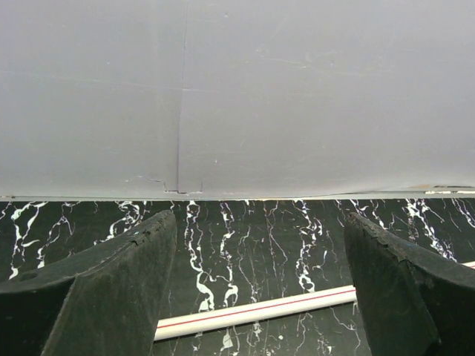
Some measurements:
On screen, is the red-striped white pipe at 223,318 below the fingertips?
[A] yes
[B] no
A

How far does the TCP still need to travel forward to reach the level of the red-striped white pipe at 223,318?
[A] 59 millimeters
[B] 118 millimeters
A

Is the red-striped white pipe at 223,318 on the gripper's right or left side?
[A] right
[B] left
B

